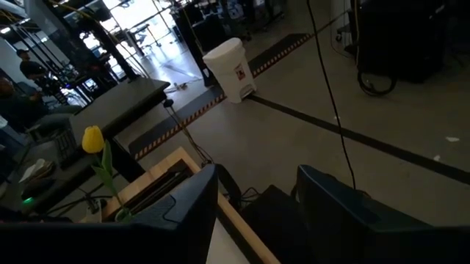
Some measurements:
**Question:** Should the end effector go left or right so it's aligned with the yellow tulip @ [92, 139]?
a. left b. right
**Answer:** a. left

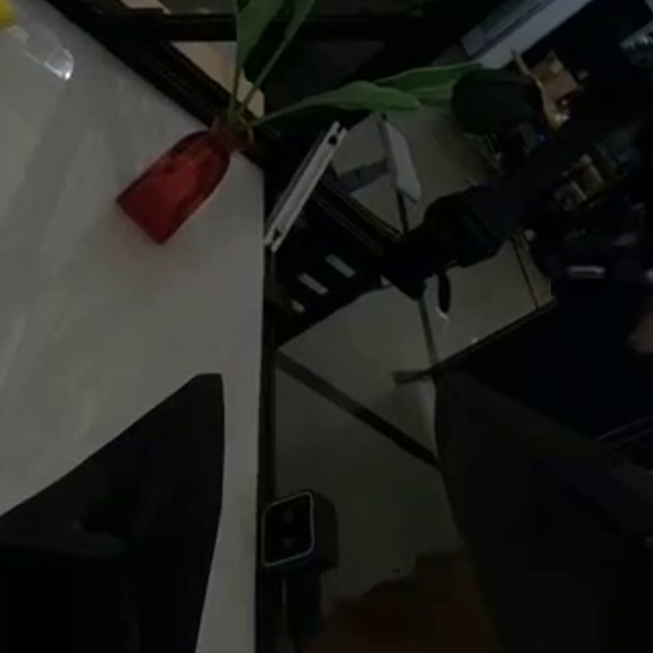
**Question:** Should the end effector go left or right so it's aligned with the red vase @ [168, 192]?
a. right b. left
**Answer:** b. left

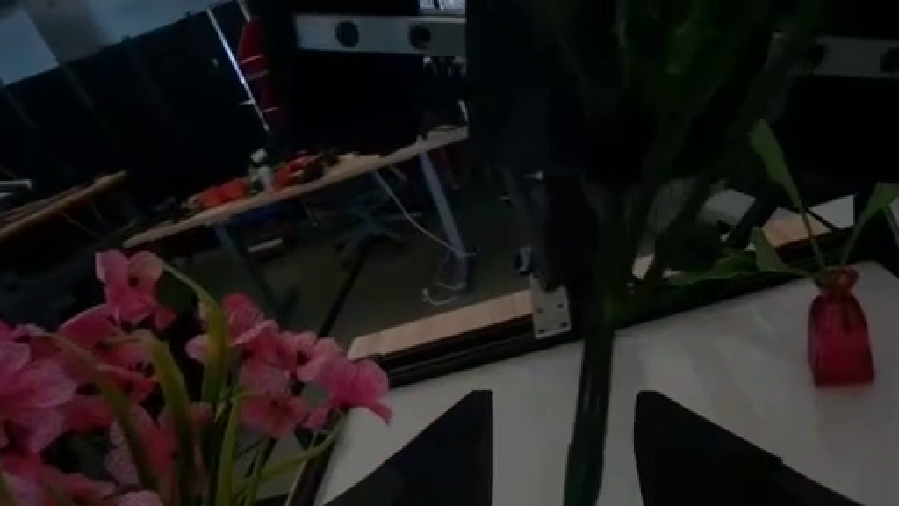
**Question:** Should the end effector go left or right so it's aligned with the green stem @ [6, 498]?
a. right b. left
**Answer:** b. left

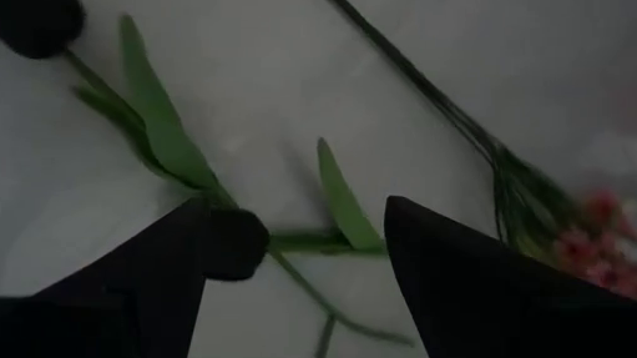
**Question:** Should the end effector go left or right so it's aligned with the dark tulip @ [29, 9]?
a. left b. right
**Answer:** a. left

